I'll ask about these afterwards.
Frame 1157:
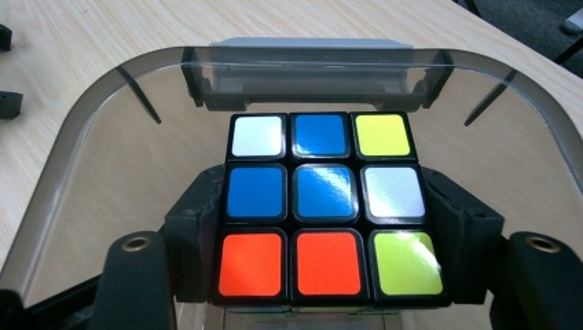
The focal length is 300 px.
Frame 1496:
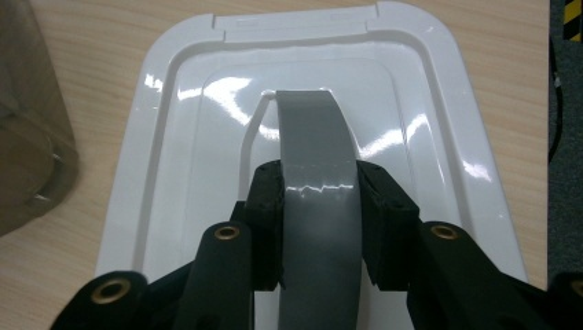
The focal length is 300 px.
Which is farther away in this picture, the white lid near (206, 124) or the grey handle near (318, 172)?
white lid
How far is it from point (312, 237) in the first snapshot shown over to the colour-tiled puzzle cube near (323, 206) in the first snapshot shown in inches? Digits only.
0.4
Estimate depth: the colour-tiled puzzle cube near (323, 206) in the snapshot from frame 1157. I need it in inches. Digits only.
3.3
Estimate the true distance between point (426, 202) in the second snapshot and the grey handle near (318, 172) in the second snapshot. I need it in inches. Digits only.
3.5
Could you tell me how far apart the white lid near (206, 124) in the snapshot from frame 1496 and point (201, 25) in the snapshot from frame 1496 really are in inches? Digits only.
3.0
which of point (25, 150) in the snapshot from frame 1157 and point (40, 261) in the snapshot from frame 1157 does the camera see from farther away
point (25, 150) in the snapshot from frame 1157
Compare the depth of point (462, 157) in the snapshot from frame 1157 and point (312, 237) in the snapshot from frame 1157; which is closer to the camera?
point (312, 237) in the snapshot from frame 1157
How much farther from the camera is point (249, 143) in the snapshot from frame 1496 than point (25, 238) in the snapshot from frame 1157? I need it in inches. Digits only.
3.3
